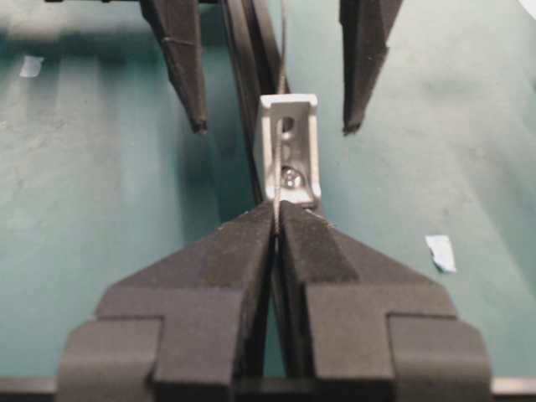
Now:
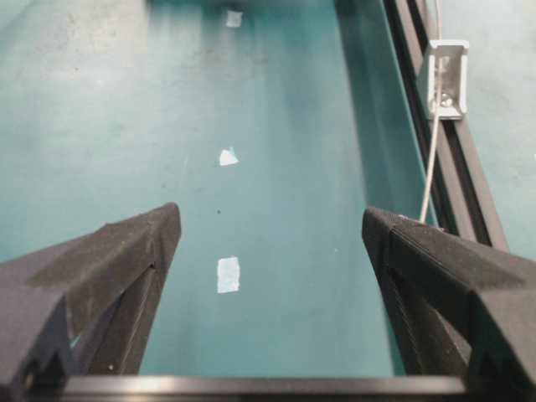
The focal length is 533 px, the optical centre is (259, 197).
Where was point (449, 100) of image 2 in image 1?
[297, 179]
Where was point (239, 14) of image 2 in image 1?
[40, 60]
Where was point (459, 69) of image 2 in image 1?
[307, 134]
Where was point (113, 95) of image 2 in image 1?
out of view
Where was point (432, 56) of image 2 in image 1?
[266, 119]
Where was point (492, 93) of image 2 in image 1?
[370, 154]
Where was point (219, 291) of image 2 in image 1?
out of view
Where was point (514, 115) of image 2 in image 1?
[398, 183]
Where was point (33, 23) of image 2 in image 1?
out of view
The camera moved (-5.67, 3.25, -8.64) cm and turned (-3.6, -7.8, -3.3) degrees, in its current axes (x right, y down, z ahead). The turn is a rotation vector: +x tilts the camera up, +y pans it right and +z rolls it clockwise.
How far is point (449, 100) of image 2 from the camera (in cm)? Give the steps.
Match in image 1: (297, 179)
Lens distortion: small
Corrected for the turn = (297, 179) rotated by (3.6, 7.8, 3.3) degrees = (373, 149)
Parallax in x = 373 - 449 = -76 px
Pixels from centre = 373 - 259 = 114 px
Depth = (focal length * move right - pixels from centre * move ahead) / parallax = (533 * (-5.67) - 114 * (-8.64)) / (-76) = (-3022.11 - (-984.96)) / (-76) = -2037.15 / (-76) = 26.8 cm
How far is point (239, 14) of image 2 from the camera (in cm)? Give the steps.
Match in image 1: (40, 60)
Lens distortion: small
Corrected for the turn = (40, 60) rotated by (3.6, 7.8, 3.3) degrees = (126, 20)
Parallax in x = 126 - 239 = -113 px
Pixels from centre = 126 - 259 = -133 px
Depth = (focal length * move right - pixels from centre * move ahead) / parallax = (533 * (-5.67) - (-133) * (-8.64)) / (-113) = (-3022.11 - 1149.12) / (-113) = -4171.23 / (-113) = 36.9 cm
